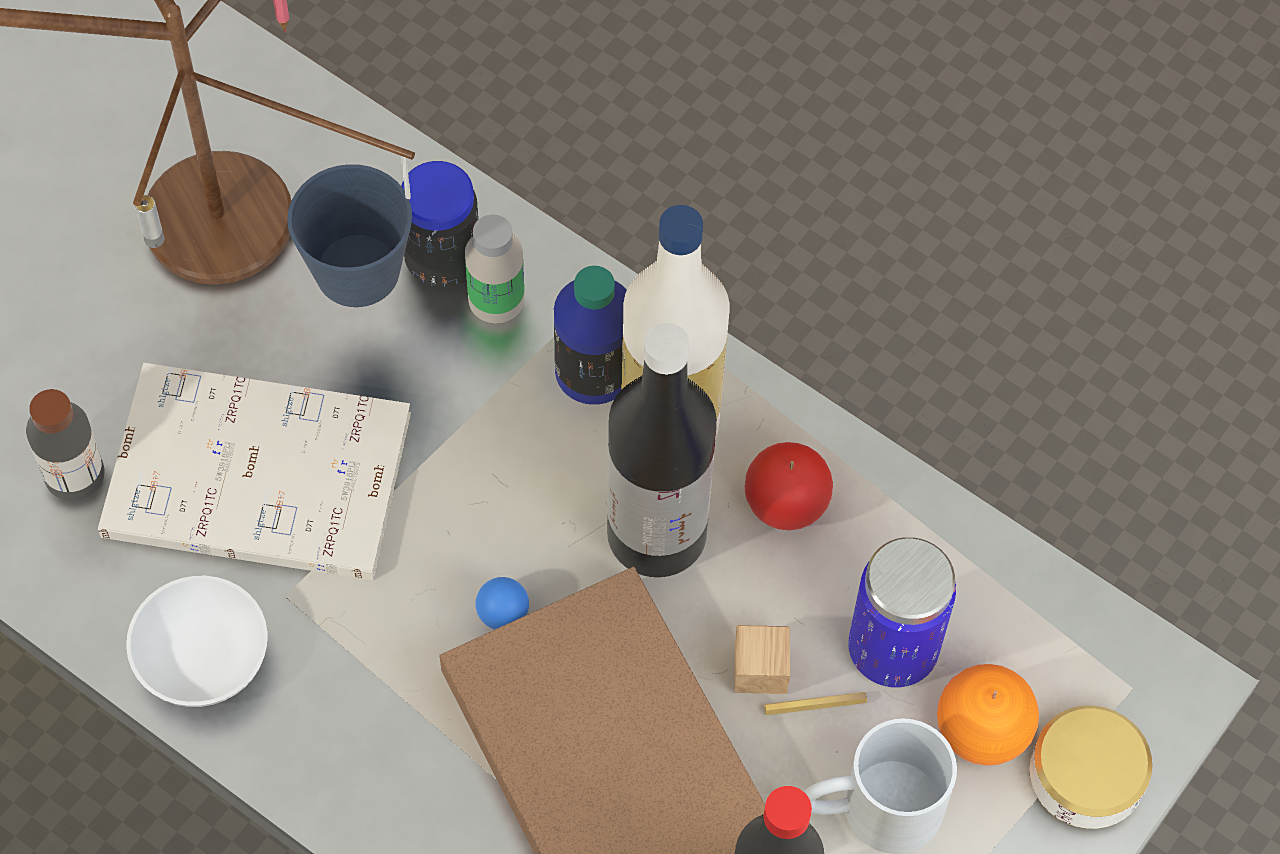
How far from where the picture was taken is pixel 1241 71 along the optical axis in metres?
3.28

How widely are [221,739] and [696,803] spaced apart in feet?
1.16

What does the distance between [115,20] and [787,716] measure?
70.0cm

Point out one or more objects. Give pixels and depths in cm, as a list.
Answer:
- jar [440, 222]: 218.3 cm
- cup [351, 232]: 217.9 cm

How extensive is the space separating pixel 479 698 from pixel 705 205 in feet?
3.97

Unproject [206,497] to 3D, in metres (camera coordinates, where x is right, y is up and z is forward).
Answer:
(-0.328, -0.053, 2.166)

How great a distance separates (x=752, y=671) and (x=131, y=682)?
45.9cm

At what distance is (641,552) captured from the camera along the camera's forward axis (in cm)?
212.4

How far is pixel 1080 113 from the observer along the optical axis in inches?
127.96

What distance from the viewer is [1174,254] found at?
10.396 feet

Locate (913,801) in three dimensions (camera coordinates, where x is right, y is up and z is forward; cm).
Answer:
(19.8, -27.2, 207.8)

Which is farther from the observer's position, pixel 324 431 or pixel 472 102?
pixel 472 102

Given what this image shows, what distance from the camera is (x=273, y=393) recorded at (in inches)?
86.89

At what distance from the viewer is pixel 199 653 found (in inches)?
83.58

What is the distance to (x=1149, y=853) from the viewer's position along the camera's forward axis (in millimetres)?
2856

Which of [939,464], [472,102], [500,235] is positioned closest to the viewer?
[500,235]

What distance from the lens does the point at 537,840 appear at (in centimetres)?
203.1

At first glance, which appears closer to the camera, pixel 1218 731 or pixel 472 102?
pixel 1218 731
